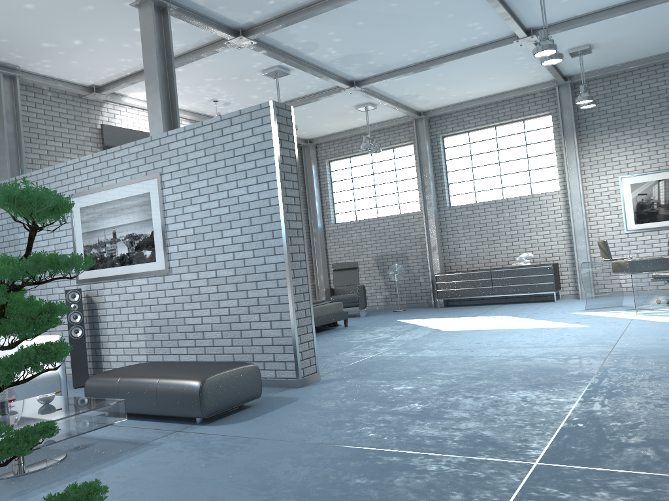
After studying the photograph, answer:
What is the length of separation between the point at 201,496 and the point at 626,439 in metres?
2.08

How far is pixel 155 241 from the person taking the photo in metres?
5.83

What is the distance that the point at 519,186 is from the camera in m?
11.3

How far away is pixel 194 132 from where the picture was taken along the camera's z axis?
553 cm

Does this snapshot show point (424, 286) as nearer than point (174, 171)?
No

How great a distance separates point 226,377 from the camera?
164 inches

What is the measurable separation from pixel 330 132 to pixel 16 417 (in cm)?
1027

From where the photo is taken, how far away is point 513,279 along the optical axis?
10.7 meters

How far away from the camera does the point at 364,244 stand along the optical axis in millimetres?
12896

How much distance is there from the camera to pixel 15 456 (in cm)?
145

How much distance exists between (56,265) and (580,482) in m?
2.18

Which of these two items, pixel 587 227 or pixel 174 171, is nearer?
pixel 174 171

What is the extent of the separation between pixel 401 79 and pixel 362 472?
7.95 m

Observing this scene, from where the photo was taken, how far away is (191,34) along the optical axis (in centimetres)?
707

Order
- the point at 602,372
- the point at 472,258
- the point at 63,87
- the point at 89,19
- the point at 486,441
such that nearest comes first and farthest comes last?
the point at 486,441
the point at 602,372
the point at 89,19
the point at 63,87
the point at 472,258

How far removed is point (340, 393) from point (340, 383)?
1.36 ft

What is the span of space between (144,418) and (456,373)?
254cm

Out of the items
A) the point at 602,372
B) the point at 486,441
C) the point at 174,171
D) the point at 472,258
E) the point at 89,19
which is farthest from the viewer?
the point at 472,258

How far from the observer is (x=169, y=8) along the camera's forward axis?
6.04 meters

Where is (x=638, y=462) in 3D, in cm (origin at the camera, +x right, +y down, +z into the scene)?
(134, 94, 256)

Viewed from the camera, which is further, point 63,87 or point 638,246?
point 638,246

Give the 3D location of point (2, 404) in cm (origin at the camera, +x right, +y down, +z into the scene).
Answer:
(-200, 93, 349)

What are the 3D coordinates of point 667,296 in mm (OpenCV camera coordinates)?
(4244, 587, 7386)
